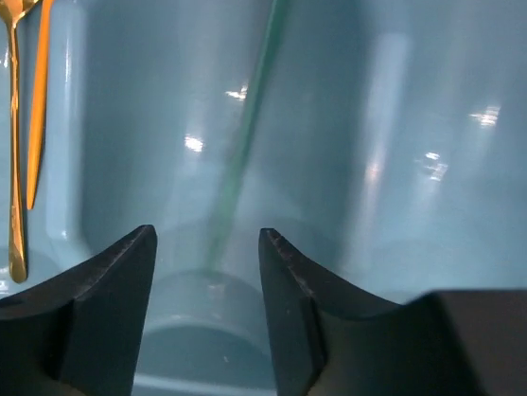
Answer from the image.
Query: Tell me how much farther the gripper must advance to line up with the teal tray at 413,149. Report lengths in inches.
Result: 2.3 inches
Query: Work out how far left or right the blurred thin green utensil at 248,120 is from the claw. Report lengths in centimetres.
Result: Right: 1.9 centimetres
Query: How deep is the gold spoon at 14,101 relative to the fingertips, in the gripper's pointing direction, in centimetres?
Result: 7.8 centimetres
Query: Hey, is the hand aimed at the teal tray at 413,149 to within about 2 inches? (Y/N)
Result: N
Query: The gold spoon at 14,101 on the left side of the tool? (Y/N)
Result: Y
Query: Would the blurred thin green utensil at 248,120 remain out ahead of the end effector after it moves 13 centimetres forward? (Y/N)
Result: N
